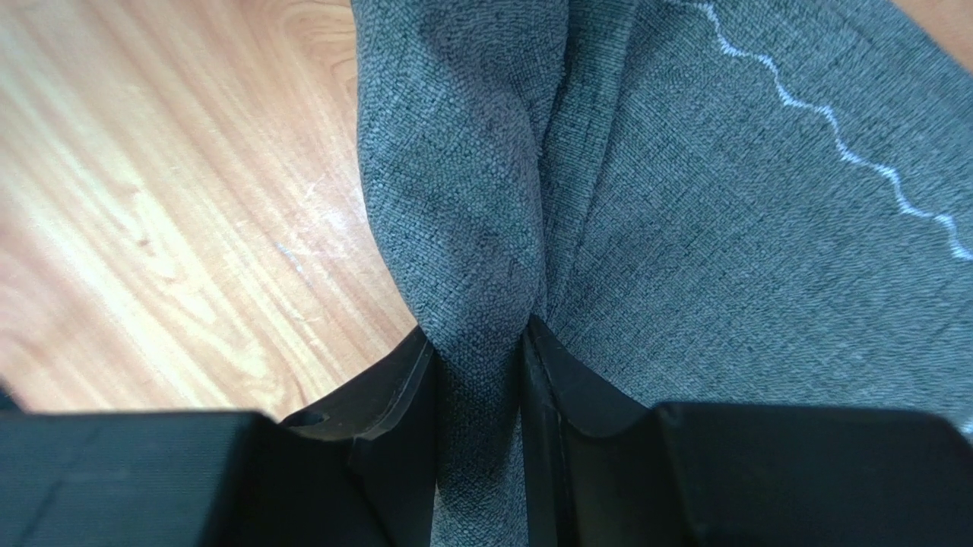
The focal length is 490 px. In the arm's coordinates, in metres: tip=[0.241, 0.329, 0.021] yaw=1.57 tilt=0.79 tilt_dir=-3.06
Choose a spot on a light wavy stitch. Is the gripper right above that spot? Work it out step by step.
Light wavy stitch: at (961, 253)
Spot straight below the gripper: (478, 328)
Error right in the picture: about 0.137 m
Error up in the picture: about 0.022 m
Picture right, in the arm's axes = (cos(yaw), sin(yaw)) = (cos(1.57), sin(1.57)) = (0.001, 1.000)
Picture up, in the arm's axes = (-sin(yaw), cos(yaw)) = (-1.000, 0.001)
Move = error right * picture right + error up * picture up = 0.137 * (0.001, 1.000) + 0.022 * (-1.000, 0.001) = (-0.022, 0.137) m
Goal = tip + move = (0.241, 0.329) + (-0.022, 0.137) = (0.219, 0.466) m
Distance to move = sqrt((-0.022)^2 + 0.137^2) = 0.139 m
Lined up (within 0.02 m)? 0.139 >= 0.02, so no
